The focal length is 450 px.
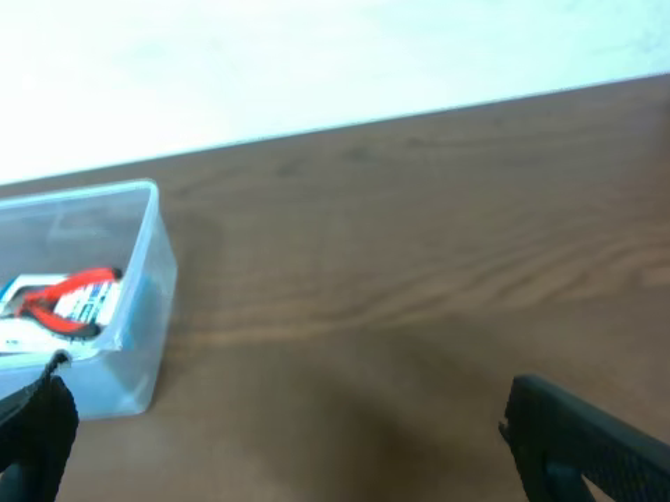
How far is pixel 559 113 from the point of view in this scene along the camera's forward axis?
0.609m

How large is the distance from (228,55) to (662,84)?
56.7 centimetres

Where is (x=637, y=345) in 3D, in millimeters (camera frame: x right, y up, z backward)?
(217, -68, -351)

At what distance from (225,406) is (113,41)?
43.5 centimetres

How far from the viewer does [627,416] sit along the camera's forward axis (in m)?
0.313

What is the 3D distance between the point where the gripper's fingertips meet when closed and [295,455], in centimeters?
23.3

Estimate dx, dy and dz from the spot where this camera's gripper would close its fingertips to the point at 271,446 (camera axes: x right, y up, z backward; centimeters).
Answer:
(-3.3, -10.0, -21.3)

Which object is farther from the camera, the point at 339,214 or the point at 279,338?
the point at 339,214

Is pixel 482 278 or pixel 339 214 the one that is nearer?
pixel 482 278

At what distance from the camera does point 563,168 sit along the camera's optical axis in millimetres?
521

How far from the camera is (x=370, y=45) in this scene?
0.559m

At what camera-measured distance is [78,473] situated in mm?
297

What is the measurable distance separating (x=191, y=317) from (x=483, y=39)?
484 millimetres

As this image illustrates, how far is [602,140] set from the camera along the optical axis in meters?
0.554

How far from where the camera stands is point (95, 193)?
1.248ft

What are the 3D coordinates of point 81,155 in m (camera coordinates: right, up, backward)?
(-0.350, 0.132, -0.588)

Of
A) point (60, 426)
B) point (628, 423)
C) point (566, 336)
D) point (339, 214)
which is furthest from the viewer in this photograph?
point (339, 214)

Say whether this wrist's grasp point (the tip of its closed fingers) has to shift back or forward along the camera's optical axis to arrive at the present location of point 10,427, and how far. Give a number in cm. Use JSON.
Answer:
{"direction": "back", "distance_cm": 2.4}

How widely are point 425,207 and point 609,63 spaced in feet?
1.201

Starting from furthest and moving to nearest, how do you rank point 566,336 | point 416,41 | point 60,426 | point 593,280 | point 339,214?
1. point 416,41
2. point 339,214
3. point 593,280
4. point 566,336
5. point 60,426

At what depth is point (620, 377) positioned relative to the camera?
0.333 m

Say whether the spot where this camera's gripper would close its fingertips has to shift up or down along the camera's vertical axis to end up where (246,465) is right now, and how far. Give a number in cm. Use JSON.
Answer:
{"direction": "down", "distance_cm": 10.9}

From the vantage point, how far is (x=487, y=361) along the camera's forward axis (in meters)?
0.347

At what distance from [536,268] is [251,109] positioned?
390 mm

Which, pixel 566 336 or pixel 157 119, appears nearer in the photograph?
pixel 566 336

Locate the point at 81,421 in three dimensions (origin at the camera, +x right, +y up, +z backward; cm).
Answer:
(-19.4, -13.1, -32.6)

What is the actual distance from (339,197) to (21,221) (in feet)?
1.059
